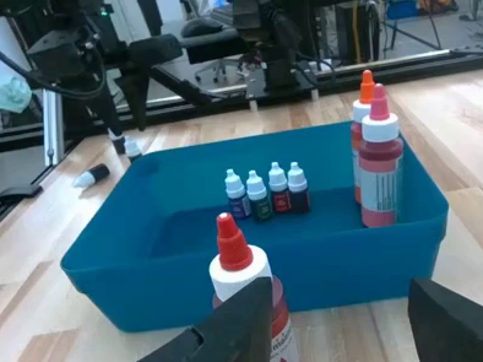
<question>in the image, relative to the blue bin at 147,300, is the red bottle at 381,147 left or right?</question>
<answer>Right</answer>
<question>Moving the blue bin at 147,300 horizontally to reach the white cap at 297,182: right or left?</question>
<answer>Right</answer>
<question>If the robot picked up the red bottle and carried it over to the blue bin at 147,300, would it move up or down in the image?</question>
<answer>Down</answer>
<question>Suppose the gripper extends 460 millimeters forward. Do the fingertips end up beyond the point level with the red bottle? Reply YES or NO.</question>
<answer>YES</answer>
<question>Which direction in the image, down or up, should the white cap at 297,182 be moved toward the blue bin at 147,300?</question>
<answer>Down</answer>
